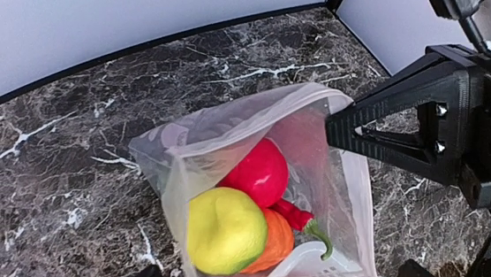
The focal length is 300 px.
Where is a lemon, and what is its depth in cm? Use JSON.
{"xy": [228, 230], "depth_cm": 21.2}
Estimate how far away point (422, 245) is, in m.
0.476
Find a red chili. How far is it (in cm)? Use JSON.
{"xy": [301, 221], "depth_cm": 30.5}
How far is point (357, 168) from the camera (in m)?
0.175
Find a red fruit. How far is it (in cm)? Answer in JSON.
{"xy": [260, 175], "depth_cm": 27.1}
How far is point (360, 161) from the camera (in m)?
0.174
